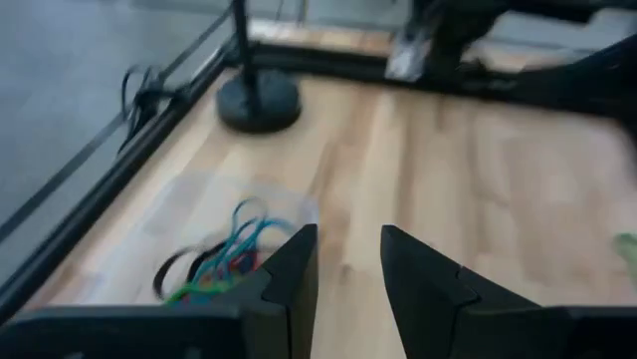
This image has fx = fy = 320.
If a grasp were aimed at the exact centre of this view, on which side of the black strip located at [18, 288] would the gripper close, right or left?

right

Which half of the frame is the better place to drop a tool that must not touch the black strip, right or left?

right

